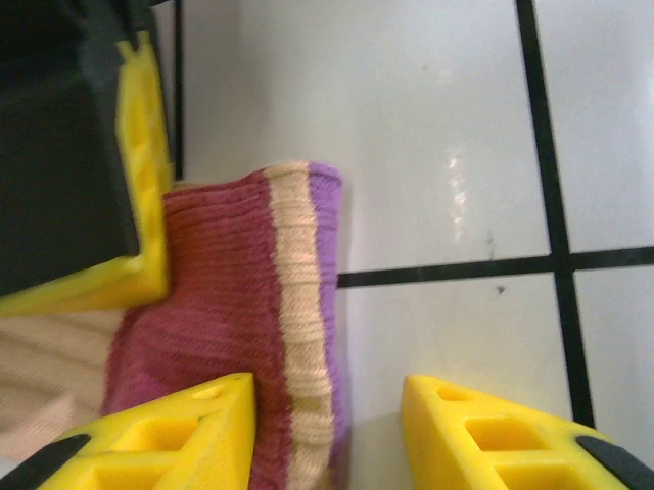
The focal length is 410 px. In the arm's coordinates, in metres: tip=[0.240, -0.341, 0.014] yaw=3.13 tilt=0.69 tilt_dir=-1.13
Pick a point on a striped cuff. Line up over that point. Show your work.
Striped cuff: pixel (307, 306)
Spot straight below the gripper: (331, 394)
Gap right in the picture ≈ -0.002 m
Gap up in the picture ≈ 0.020 m
Picture right, in the arm's axes = (cos(yaw), sin(yaw)) = (cos(3.13), sin(3.13)) = (-1.000, 0.012)
Picture up, in the arm's axes = (-sin(yaw), cos(yaw)) = (-0.012, -1.000)
Move = gap right × picture right + gap up × picture up = -0.002 × (-1.000, 0.012) + 0.020 × (-0.012, -1.000) = (0.002, -0.020) m
Goal = tip + move = (0.240, -0.341) + (0.002, -0.020) = (0.242, -0.361) m
Length of the move = √(0.002² + (-0.020)²) = 0.02010 m
Lined up before moving (within 0.02 m)? 0.02010 ≥ 0.02, so no
